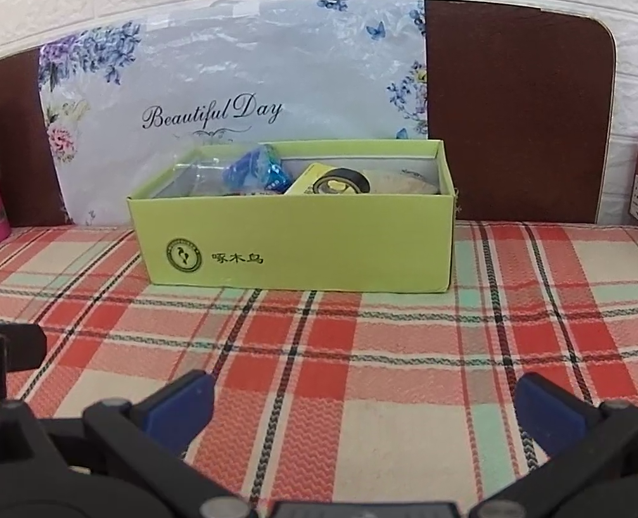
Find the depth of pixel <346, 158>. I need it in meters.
roughly 0.492 m
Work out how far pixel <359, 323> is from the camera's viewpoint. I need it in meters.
roughly 0.358 m
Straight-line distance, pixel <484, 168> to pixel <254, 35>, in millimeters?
roughly 286 mm
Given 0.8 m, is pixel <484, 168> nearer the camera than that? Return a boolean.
true
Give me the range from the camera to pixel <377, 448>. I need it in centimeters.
roughly 25.4 cm
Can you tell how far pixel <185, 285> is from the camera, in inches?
roughly 16.6 in
